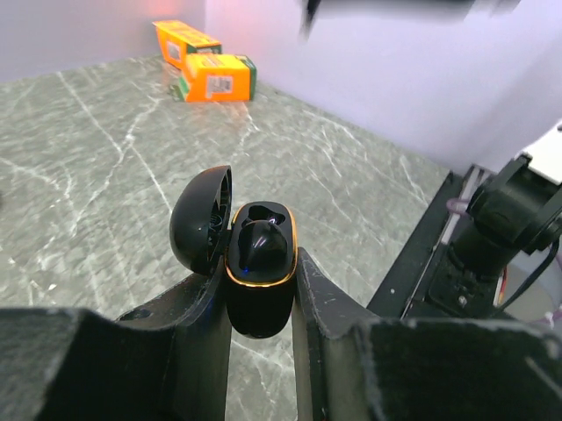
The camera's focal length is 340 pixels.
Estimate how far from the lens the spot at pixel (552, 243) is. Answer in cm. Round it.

36 centimetres

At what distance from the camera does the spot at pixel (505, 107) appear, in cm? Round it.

58 centimetres

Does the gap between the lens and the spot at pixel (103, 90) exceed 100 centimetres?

no

